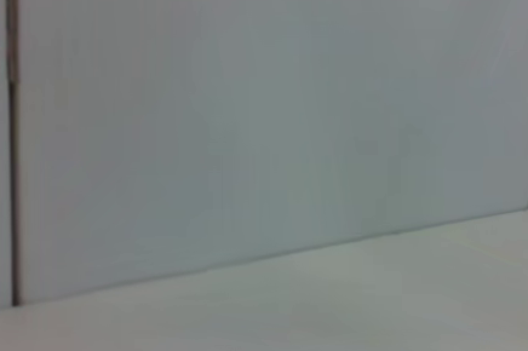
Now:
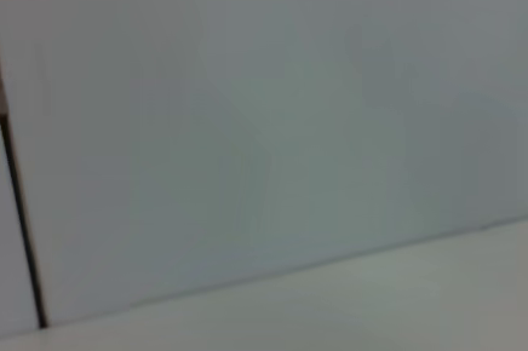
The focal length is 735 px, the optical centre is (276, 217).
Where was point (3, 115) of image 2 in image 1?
[13, 84]
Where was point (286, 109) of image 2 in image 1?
[262, 108]
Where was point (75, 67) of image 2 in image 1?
[89, 45]
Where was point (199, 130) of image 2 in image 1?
[187, 119]
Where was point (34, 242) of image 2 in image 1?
[20, 217]
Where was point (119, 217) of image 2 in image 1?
[104, 197]
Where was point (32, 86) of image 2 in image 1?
[45, 59]
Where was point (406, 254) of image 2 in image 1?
[344, 250]
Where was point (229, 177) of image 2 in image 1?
[206, 167]
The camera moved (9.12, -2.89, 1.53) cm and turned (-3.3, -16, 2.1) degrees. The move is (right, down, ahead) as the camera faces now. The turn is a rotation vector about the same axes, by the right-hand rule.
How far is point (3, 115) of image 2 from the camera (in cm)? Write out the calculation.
Same point in image 1: (13, 84)
Lens distortion: small
Corrected for the turn = (13, 84) rotated by (3.3, 16, -2.1) degrees = (222, 54)
Disparity in x = 222 − 3 = 219 px
Pixels from centre = 222 − 276 = -54 px
Depth = (focal length × move right − pixels from centre × move ahead) / disparity = (735 × 9.12 − (-54) × 1.53) / 219 = (6703.2 − (-82.62)) / 219 = 6785.82 / 219 = 31.0 cm
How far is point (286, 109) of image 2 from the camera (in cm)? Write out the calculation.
Same point in image 1: (262, 108)
Lens distortion: small
Corrected for the turn = (262, 108) rotated by (3.3, 16, -2.1) degrees = (468, 56)
Disparity in x = 468 − 286 = 182 px
Pixels from centre = 468 − 276 = 192 px
Depth = (focal length × move right − pixels from centre × move ahead) / disparity = (735 × 9.12 − 192 × 1.53) / 182 = (6703.2 − 293.76) / 182 = 6409.44 / 182 = 35.2 cm
